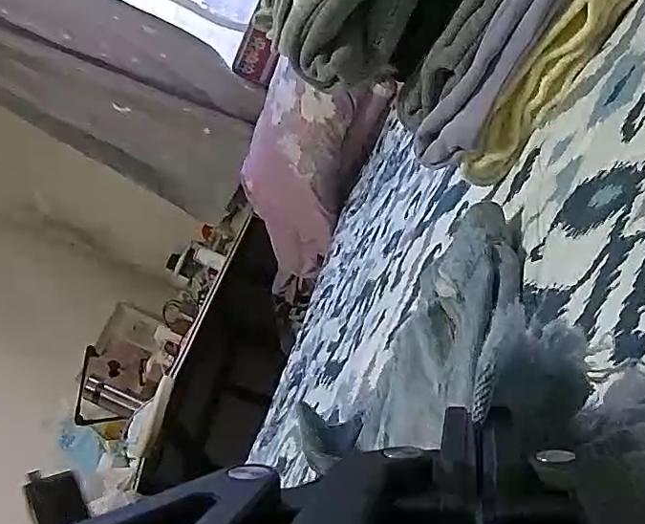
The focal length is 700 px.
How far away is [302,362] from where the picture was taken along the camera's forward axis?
1.02m

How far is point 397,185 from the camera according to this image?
883 millimetres

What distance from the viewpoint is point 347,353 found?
688 millimetres

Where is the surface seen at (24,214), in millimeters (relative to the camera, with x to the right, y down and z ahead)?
(-1121, -168, 2491)

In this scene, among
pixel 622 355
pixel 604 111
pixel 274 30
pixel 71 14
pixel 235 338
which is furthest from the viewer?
pixel 235 338

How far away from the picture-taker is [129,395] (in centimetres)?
199.8

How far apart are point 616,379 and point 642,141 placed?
105mm

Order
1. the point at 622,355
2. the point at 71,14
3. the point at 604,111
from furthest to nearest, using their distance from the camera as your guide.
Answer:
the point at 71,14 → the point at 604,111 → the point at 622,355

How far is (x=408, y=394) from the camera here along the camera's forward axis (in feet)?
1.08

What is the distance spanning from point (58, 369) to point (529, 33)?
2.12m

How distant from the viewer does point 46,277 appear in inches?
94.22

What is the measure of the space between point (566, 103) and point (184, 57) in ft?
5.62

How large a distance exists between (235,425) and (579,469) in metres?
2.25

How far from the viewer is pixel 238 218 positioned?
6.920 ft

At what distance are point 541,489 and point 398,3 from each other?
365 millimetres

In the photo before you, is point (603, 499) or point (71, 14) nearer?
point (603, 499)

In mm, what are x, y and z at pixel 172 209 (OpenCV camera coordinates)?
(-498, -167, 2313)

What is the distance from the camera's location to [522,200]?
0.37 metres

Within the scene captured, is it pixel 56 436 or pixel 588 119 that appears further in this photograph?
pixel 56 436

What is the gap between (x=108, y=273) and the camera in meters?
2.50

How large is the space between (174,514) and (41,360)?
90.99 inches

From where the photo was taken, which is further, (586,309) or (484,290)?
(484,290)

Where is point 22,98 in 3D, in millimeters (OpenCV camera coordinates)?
(-948, -487, 2035)
